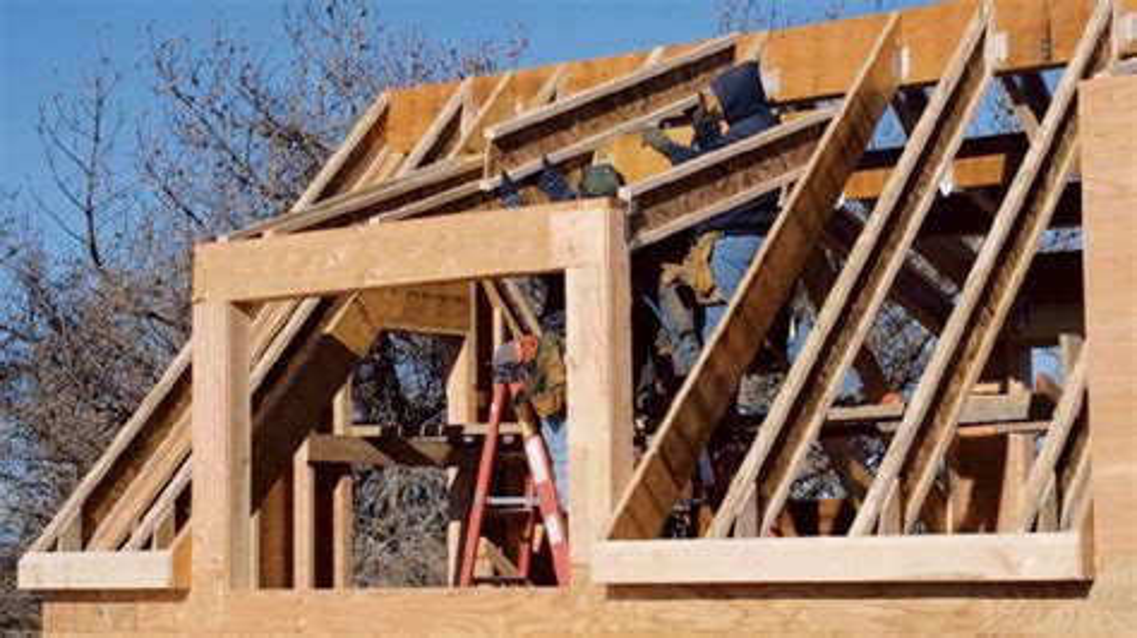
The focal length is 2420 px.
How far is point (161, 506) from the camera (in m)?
10.070
